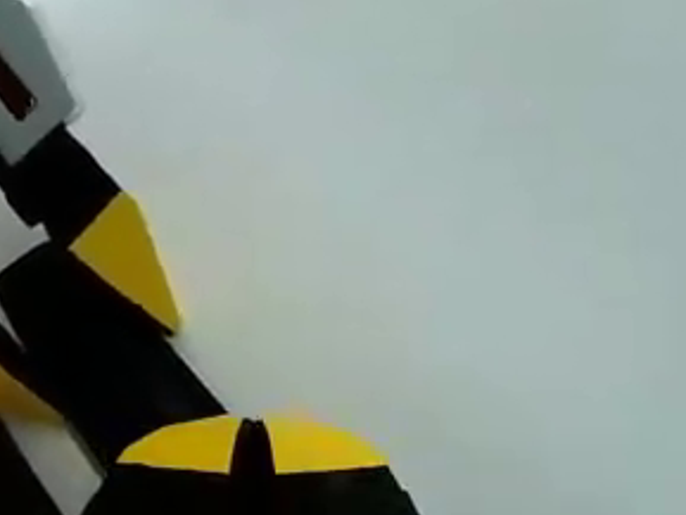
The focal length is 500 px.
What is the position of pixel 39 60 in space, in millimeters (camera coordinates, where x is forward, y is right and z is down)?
(92, -68, -44)

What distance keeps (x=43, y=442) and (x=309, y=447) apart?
10.1cm

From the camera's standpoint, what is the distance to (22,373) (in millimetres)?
123

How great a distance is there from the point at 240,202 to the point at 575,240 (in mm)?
129

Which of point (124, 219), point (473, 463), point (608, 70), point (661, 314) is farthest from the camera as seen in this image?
point (608, 70)

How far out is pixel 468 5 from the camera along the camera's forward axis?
0.229 metres

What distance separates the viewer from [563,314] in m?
0.169

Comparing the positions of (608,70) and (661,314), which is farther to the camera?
(608,70)

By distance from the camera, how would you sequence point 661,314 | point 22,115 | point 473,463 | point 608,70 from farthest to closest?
1. point 608,70
2. point 661,314
3. point 473,463
4. point 22,115

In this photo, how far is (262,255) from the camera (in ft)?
0.572

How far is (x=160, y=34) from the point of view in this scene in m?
0.217

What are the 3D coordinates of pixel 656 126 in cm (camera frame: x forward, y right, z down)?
(20.4, 15.6, -5.6)

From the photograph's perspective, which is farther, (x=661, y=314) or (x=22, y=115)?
(x=661, y=314)

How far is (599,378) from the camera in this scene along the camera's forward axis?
16.0 centimetres

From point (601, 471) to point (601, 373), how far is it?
35 millimetres

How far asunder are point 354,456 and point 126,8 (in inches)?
9.71

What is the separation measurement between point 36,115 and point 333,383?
11.7cm

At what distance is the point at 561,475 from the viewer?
14.7cm

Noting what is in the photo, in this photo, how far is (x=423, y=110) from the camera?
0.201m

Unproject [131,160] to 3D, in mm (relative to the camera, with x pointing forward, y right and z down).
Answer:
(188, -86, -39)

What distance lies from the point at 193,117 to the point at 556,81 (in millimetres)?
167

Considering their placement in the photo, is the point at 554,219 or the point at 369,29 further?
the point at 369,29

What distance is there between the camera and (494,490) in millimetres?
146
